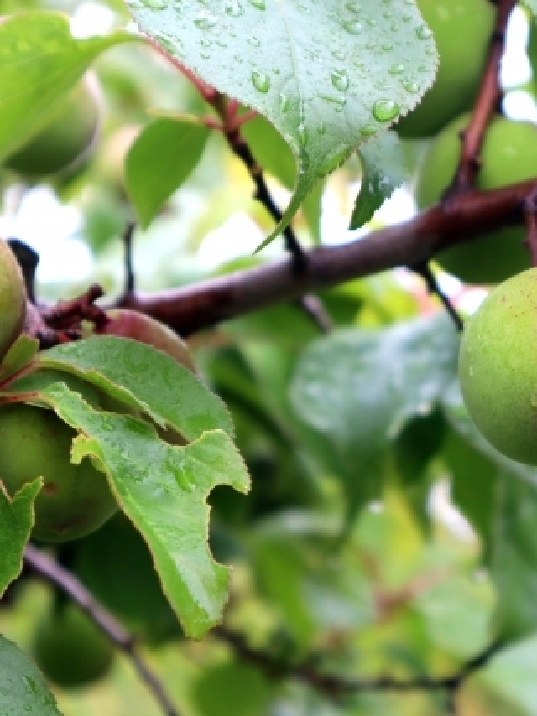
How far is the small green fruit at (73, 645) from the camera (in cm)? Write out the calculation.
Edges: (43, 618), (99, 679)
Physical span ~ 2.2 cm
Span in pixels = sqrt((99 - 43)**2 + (679 - 618)**2) = 83 px
Focal length ~ 2530 px
Depth = focal length * physical span / span in pixels = 2530 * 2.2 / 83 = 67.1 cm
